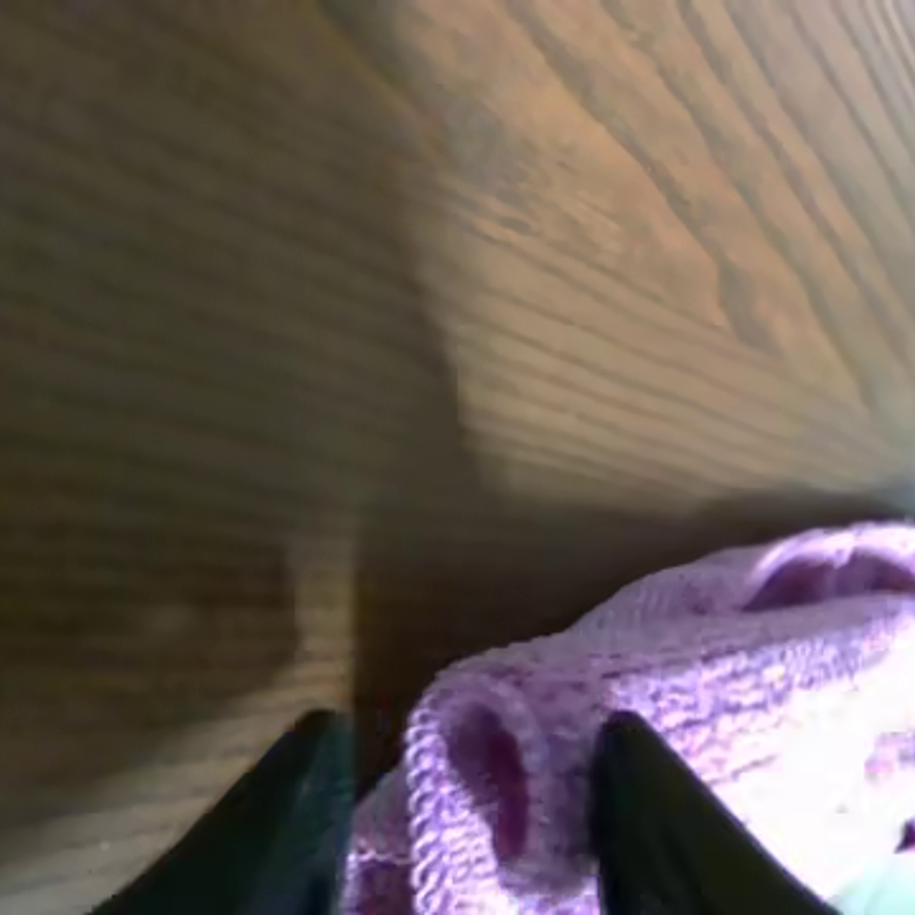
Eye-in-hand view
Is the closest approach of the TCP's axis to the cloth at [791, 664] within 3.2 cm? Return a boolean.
False
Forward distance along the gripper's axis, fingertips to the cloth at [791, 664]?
4.4 cm.
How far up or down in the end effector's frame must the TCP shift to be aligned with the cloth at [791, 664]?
2.4 cm down.
